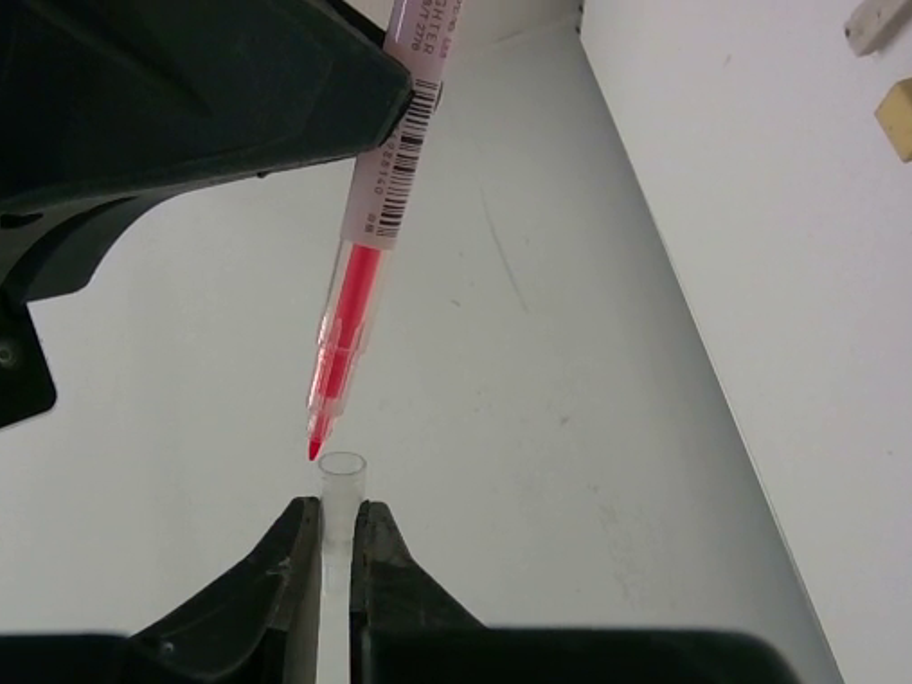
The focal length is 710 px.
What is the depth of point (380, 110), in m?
0.103
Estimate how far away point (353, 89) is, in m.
0.103
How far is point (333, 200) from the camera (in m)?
0.859
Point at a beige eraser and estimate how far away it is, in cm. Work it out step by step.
Position in the image: (907, 112)
Edge pixels: (906, 80), (906, 161)
Size in the image = 161 - 80 = 81 px
Real size ≈ 3.7 cm
Distance = focal length × real size / size in the image = 710 × 3.7 / 81 = 32.4 cm
